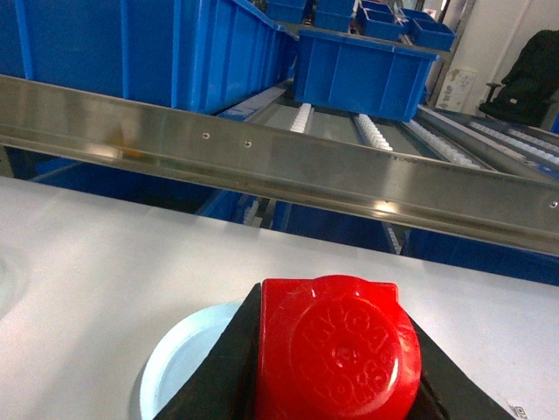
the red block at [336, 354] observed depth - 6.4 cm
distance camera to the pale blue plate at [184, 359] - 35.6 cm
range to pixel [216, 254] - 50.3 cm
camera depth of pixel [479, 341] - 45.0 cm
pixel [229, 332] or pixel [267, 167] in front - pixel [229, 332]
